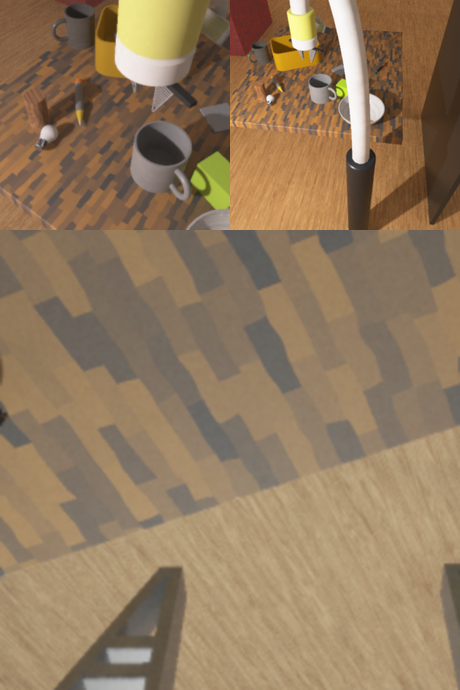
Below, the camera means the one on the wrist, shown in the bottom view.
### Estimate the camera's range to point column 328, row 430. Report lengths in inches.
Roughly 12.3 inches.

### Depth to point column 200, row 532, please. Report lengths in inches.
Roughly 47.4 inches.

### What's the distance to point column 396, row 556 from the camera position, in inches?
Roughly 47.1 inches.

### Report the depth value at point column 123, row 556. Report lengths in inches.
Roughly 49.3 inches.

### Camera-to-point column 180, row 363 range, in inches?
Roughly 11.8 inches.

